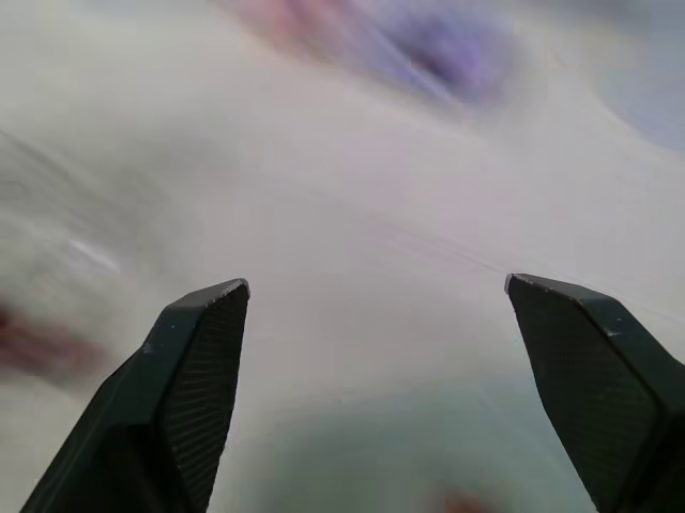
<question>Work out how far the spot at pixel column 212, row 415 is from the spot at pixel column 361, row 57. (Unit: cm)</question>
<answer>38.7 cm</answer>
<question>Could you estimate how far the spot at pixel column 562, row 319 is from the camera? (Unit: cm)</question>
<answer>7.8 cm</answer>
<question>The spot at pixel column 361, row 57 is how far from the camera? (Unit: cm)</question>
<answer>39.2 cm</answer>
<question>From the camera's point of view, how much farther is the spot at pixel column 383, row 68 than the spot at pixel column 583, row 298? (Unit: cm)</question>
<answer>30.8 cm</answer>
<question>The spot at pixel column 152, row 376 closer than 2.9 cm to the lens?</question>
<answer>no</answer>
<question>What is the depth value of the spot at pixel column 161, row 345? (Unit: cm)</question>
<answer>6.6 cm</answer>
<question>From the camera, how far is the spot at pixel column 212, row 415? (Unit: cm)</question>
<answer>7.4 cm</answer>
